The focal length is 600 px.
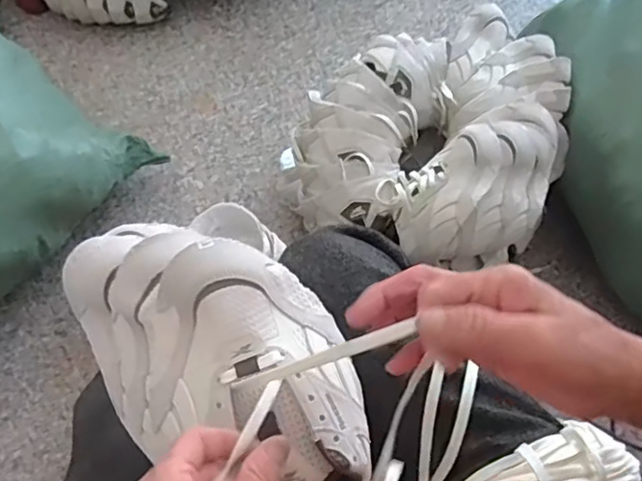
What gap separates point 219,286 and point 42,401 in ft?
2.33

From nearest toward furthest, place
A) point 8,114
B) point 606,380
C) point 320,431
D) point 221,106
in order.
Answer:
point 606,380 → point 320,431 → point 8,114 → point 221,106

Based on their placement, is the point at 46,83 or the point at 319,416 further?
the point at 46,83

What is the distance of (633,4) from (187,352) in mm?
825

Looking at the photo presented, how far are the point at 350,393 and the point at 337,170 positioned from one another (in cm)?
47.1

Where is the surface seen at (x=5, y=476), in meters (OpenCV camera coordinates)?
(-0.472, 0.358, 0.897)

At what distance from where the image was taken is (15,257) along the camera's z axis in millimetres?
912

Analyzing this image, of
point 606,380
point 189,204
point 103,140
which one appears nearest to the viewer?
point 606,380

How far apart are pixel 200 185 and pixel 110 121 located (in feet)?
0.81

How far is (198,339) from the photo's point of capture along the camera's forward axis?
40.0 cm

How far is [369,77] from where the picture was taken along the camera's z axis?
876 millimetres

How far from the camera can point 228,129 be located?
120.7 centimetres

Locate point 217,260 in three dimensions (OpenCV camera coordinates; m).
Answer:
(-0.067, 0.015, 0.397)

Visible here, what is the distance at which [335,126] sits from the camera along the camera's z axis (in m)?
0.85

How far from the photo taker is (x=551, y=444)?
41.9 centimetres

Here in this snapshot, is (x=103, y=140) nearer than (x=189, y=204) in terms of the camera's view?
Yes

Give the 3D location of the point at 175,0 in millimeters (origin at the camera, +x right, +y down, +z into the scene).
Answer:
(-308, -508, 1364)

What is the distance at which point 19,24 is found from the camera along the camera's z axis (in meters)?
1.38

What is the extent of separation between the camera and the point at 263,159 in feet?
3.84

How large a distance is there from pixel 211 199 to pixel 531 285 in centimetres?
89.1

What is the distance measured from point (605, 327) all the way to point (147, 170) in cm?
101.0

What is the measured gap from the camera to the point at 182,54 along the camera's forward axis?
1312 mm
